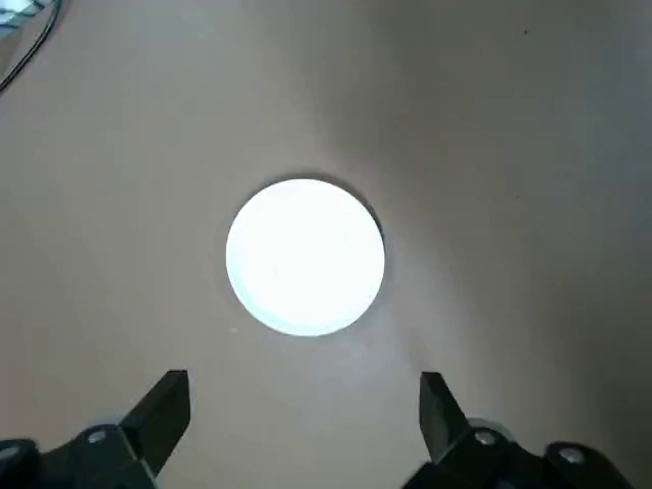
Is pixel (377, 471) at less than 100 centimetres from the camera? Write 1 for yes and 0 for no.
1
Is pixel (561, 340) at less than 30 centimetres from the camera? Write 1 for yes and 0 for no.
0
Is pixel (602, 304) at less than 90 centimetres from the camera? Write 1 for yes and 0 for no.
1
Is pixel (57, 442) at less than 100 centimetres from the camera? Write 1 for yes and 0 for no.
1
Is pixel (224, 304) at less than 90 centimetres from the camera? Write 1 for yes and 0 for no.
1
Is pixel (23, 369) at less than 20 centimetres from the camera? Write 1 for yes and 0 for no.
0
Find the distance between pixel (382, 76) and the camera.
About 43.2 centimetres
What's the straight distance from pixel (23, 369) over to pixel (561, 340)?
About 70.3 centimetres
